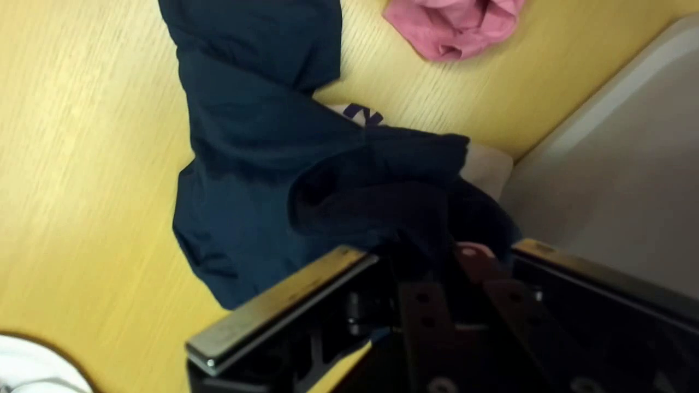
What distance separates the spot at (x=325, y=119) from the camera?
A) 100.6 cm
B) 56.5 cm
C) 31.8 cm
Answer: C) 31.8 cm
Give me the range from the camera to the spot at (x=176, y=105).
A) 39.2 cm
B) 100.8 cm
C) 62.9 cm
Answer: A) 39.2 cm
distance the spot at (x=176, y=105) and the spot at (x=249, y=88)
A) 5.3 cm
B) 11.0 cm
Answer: B) 11.0 cm
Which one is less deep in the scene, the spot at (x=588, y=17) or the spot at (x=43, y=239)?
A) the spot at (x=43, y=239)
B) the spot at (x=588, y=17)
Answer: B) the spot at (x=588, y=17)
